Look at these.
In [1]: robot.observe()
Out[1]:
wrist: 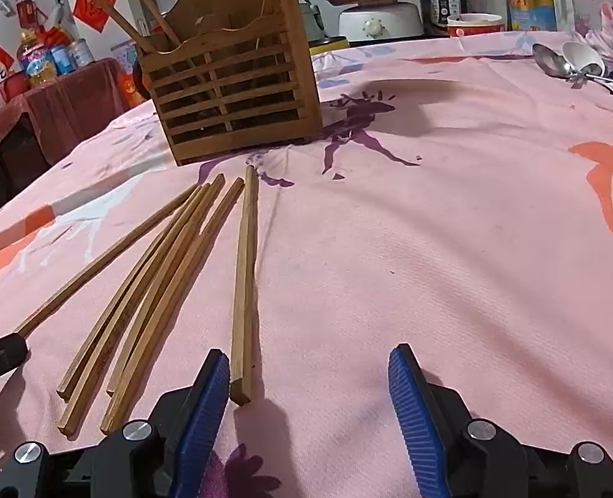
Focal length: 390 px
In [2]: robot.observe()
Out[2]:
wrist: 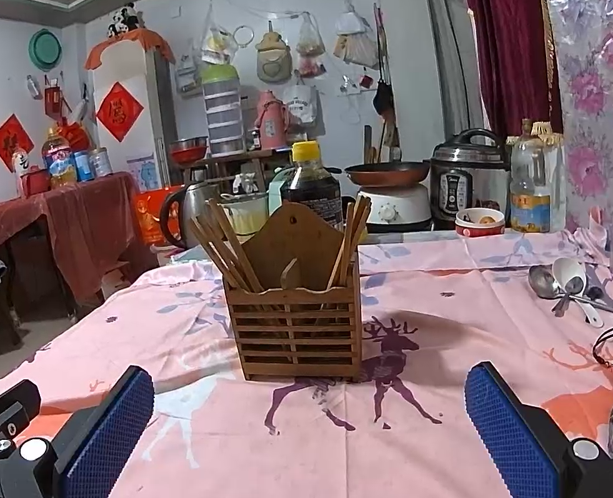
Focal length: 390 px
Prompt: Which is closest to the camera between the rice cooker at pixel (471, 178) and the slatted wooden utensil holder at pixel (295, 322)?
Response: the slatted wooden utensil holder

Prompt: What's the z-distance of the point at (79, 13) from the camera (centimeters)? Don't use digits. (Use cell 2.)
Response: two hundred thirty-one centimetres

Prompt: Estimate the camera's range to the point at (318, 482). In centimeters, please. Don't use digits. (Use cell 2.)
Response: twenty-eight centimetres

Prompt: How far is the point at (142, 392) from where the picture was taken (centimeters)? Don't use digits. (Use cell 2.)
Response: eleven centimetres

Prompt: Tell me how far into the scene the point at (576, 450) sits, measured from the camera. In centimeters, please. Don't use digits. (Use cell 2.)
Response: six centimetres

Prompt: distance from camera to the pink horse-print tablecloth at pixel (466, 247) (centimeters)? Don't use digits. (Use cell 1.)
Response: sixteen centimetres

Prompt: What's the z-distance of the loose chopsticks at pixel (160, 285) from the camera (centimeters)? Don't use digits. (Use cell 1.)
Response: nineteen centimetres

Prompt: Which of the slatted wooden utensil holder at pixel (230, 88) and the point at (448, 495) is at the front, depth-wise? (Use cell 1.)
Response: the point at (448, 495)

